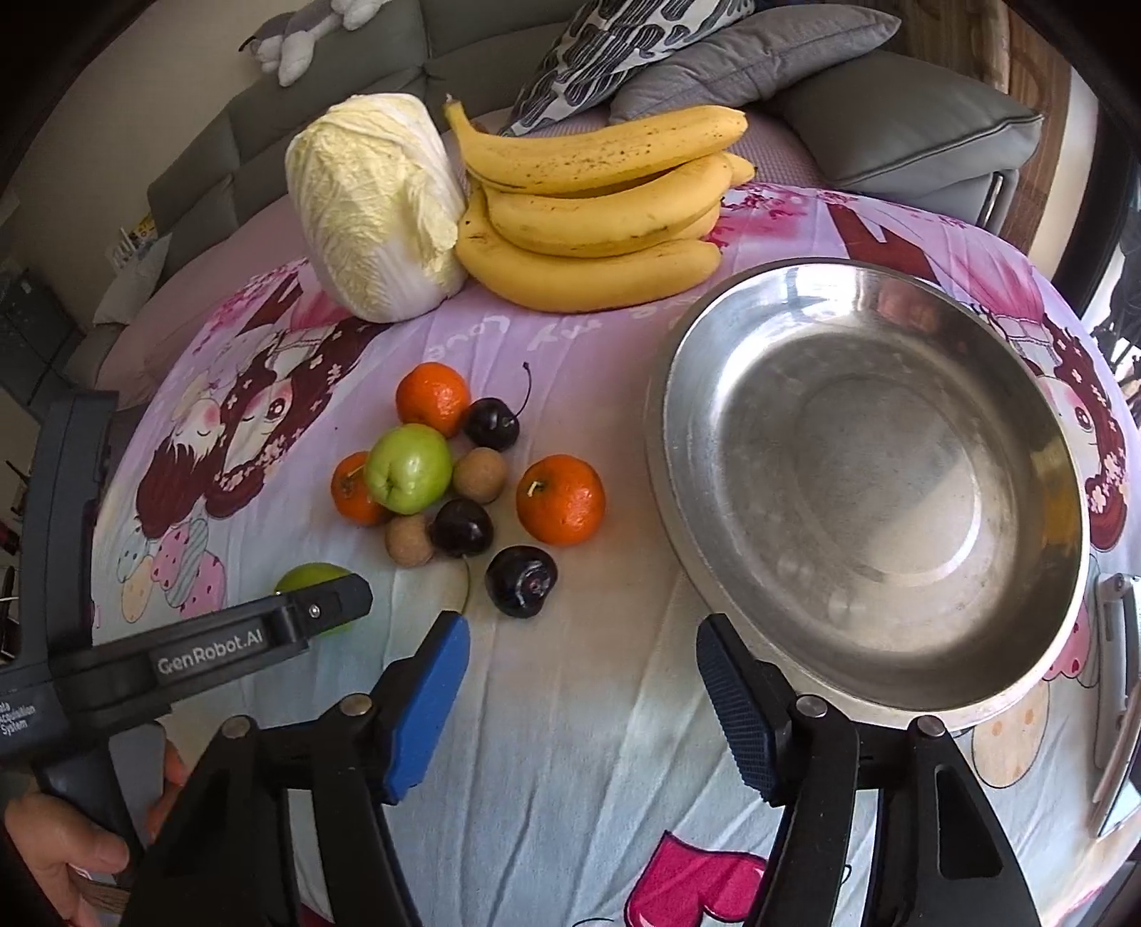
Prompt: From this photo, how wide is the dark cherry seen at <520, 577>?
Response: 2.4 centimeters

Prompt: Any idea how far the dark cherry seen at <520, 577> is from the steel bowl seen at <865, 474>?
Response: 15.6 centimeters

